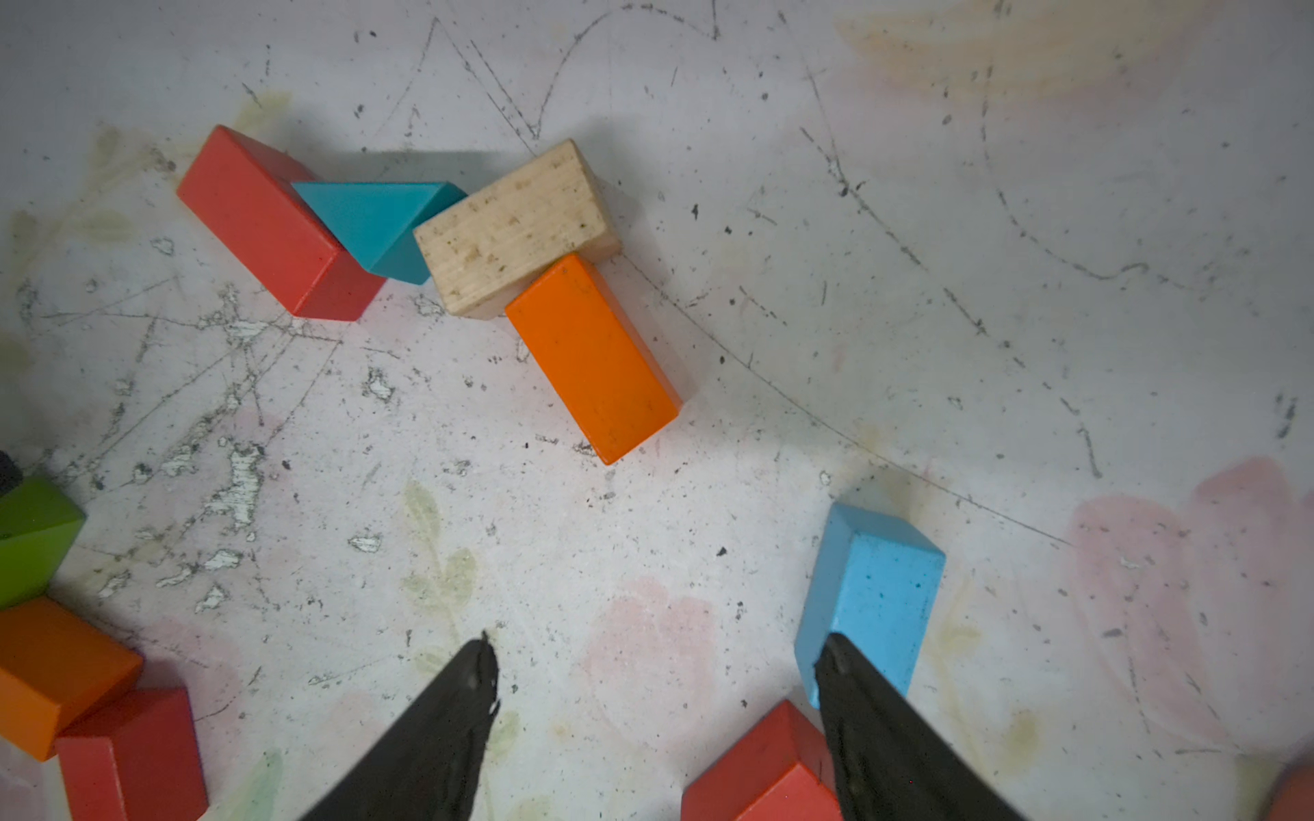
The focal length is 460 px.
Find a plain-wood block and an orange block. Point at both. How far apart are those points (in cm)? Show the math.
Plain-wood block: pixel (536, 217), depth ≈ 14.6 cm
Orange block: pixel (586, 346), depth ≈ 14.7 cm
Offset across the image ≈ 4.1 cm
Depth offset = 14.7 − 14.6 = 0.1 cm
Total distance = √(offset across the image² + depth offset²) = √(4.1² + 0.1²) = 4.1 cm
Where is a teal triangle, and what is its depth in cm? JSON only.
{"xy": [371, 215], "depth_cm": 15.2}
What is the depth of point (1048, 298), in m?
0.157
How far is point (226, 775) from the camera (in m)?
0.216
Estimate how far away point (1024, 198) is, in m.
0.156
